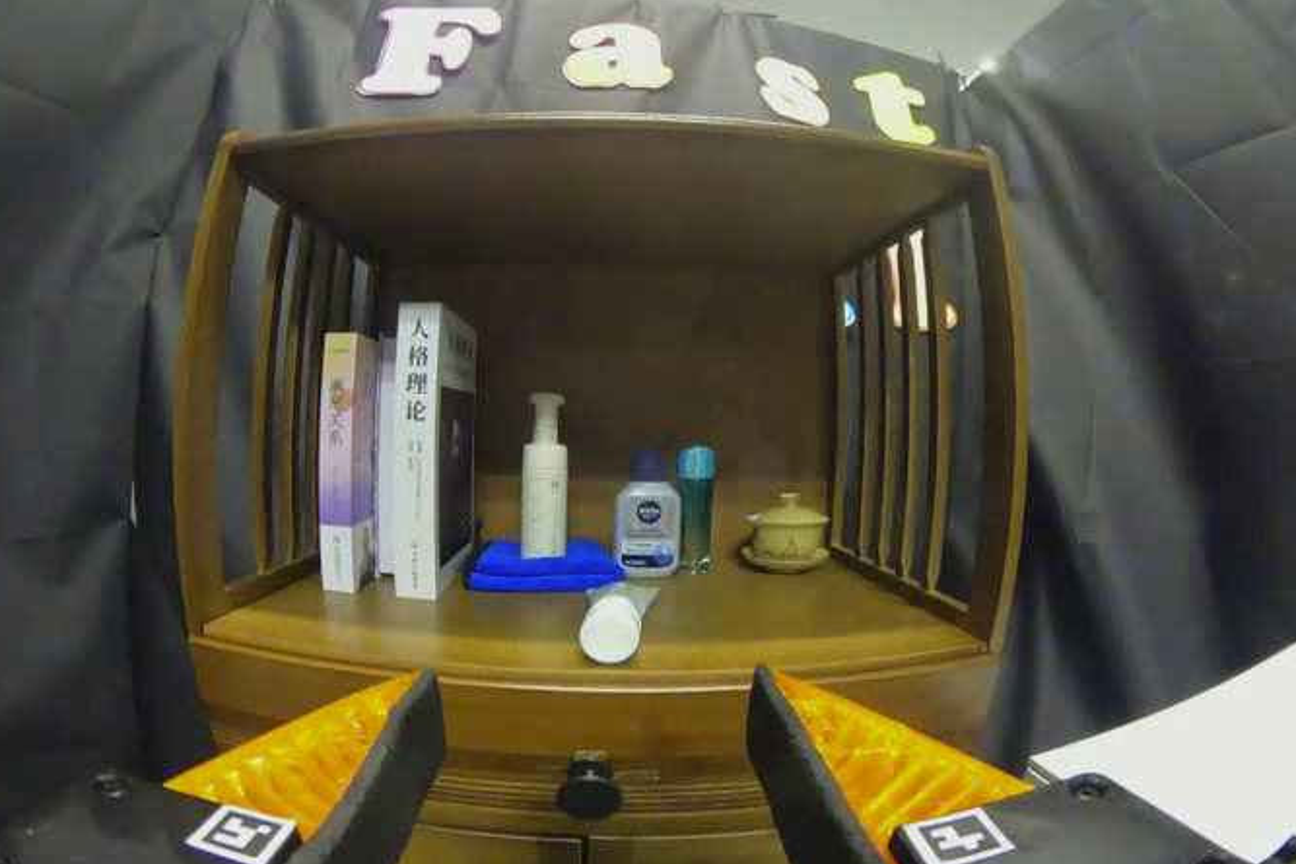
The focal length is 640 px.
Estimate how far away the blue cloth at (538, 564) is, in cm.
55.4
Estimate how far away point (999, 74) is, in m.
1.249
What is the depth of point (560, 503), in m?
0.590
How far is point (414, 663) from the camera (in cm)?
34.6
